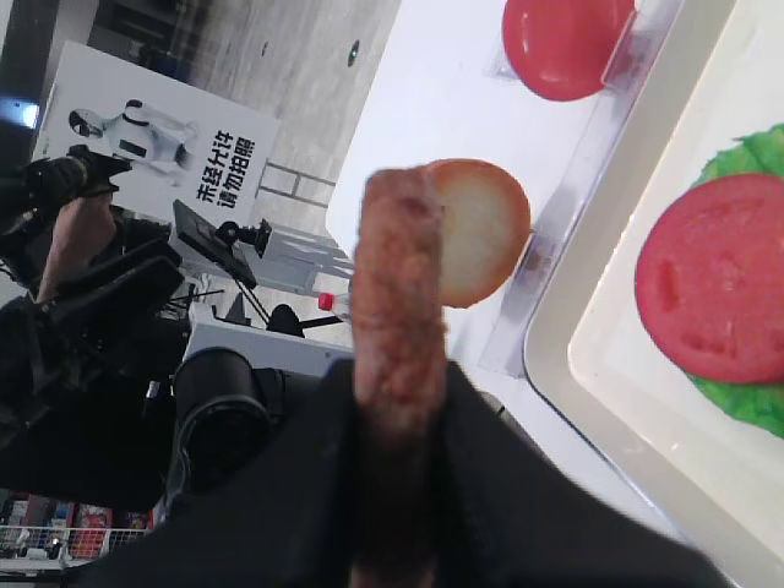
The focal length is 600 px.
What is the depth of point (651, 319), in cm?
25.5
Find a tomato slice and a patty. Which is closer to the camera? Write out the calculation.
Tomato slice: at (717, 276), depth ≈ 23.4 cm
Patty: at (398, 308), depth ≈ 9.4 cm
Compare the depths: 9.4 < 23.4
Closer to the camera: patty
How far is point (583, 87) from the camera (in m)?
0.335
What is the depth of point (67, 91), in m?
2.552
